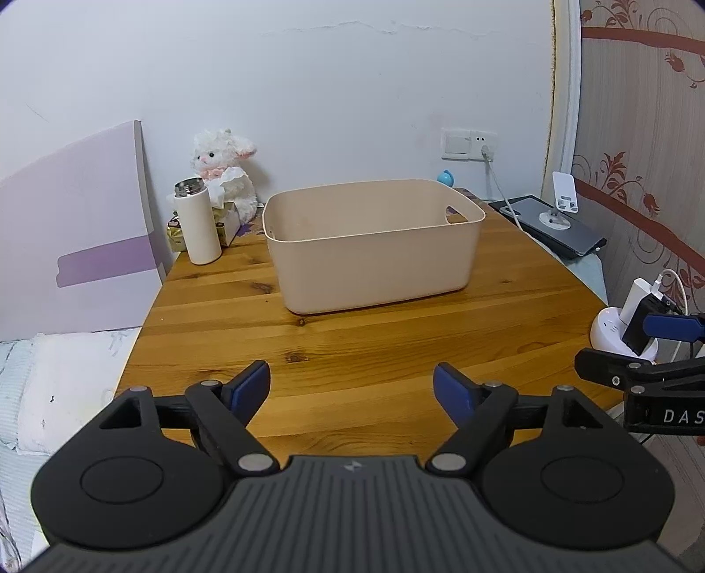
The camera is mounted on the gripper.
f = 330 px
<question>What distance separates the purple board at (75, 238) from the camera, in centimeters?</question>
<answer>64.3 cm.</answer>
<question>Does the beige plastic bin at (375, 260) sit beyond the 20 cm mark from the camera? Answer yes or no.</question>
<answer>Yes.</answer>
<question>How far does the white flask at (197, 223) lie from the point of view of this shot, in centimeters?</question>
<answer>52.2 cm.</answer>
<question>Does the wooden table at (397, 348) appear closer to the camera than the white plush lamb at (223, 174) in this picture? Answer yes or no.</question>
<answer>Yes.</answer>
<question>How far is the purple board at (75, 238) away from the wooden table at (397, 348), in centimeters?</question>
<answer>86.5 cm.</answer>
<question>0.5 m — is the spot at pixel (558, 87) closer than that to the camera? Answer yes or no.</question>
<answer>No.</answer>
